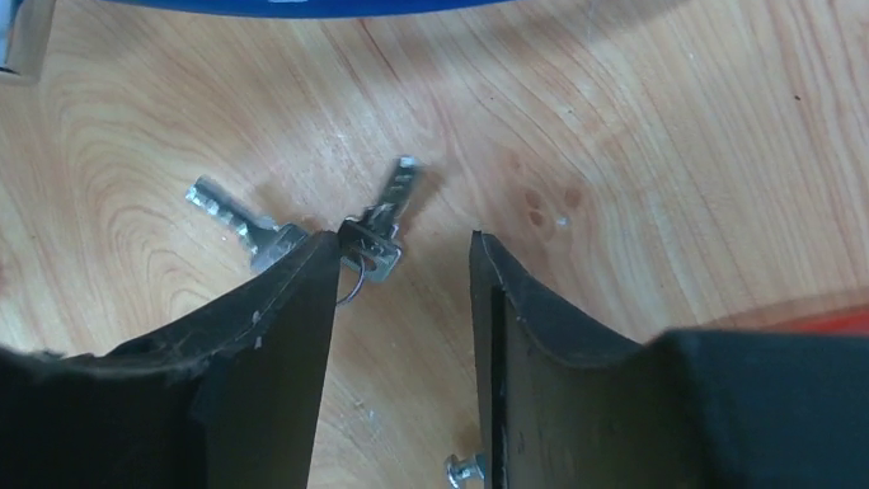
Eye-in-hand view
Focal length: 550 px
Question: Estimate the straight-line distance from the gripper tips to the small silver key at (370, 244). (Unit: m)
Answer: 0.008 m.

